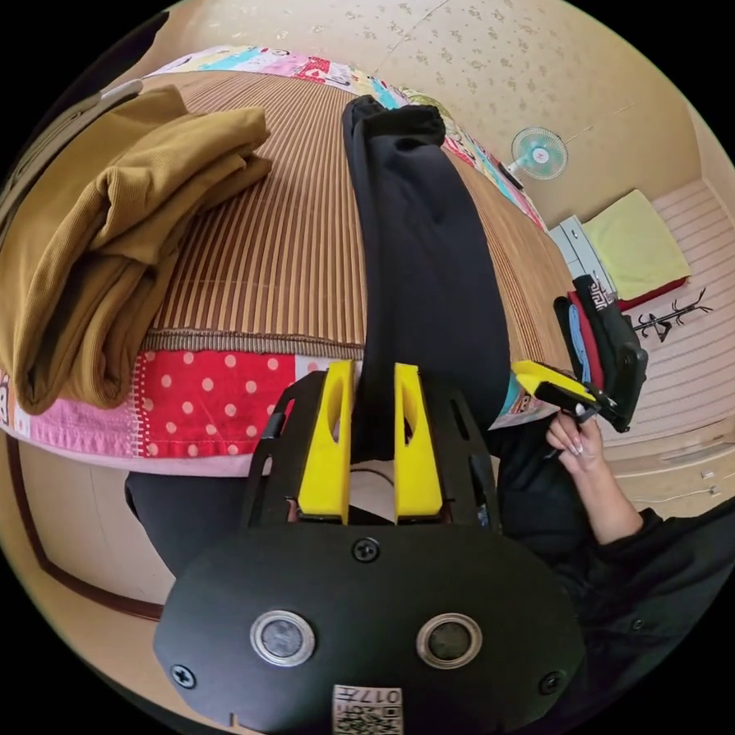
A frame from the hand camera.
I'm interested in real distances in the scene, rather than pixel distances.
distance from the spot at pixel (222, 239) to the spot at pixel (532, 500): 67.1cm
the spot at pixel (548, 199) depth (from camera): 137.2cm
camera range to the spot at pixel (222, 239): 16.3cm
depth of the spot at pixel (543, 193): 133.0cm
